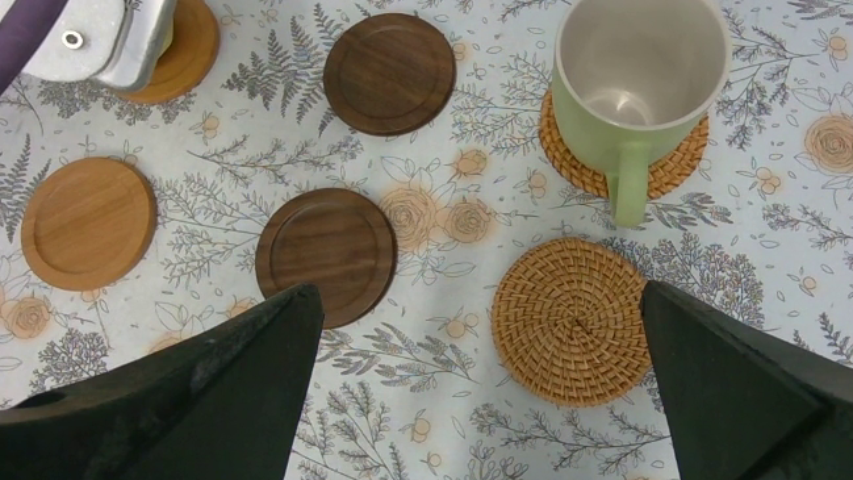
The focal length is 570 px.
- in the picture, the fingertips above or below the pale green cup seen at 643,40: below
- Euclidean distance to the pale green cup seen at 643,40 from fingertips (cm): 21.5
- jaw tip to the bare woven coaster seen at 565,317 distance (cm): 19.9
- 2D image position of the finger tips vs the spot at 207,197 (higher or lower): lower
